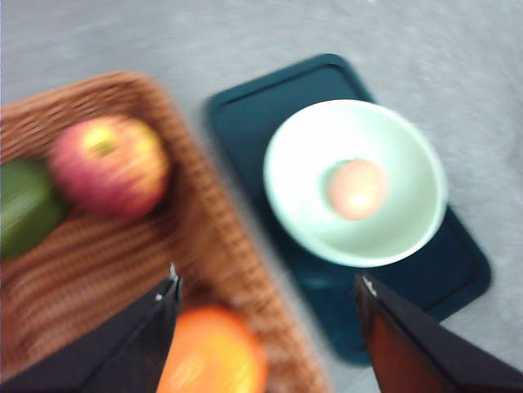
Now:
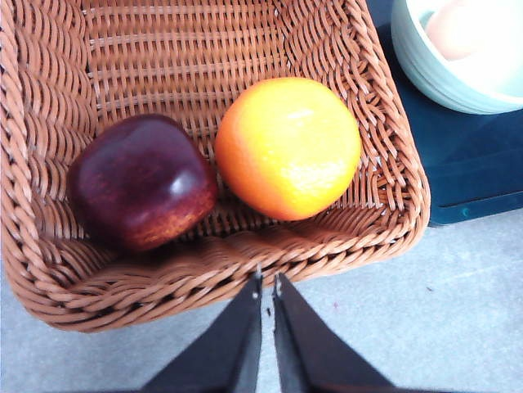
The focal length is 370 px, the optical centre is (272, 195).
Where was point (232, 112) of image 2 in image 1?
hidden
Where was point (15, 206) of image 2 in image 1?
out of view
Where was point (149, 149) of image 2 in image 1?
out of view
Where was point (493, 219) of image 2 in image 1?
hidden
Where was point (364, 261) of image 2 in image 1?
out of view
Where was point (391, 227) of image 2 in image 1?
out of view
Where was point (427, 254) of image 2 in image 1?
out of view
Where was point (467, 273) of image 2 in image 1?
out of view
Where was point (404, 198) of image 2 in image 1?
out of view
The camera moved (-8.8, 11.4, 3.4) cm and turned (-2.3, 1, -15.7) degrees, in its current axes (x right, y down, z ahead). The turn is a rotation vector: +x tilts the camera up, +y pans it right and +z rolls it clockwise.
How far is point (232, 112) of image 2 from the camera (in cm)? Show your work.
Match in image 1: hidden, so can't triangulate
Estimated depth ≈ 19.0 cm
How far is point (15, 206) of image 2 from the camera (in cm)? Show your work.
Match in image 1: out of view, so can't triangulate
Estimated depth ≈ 14.9 cm
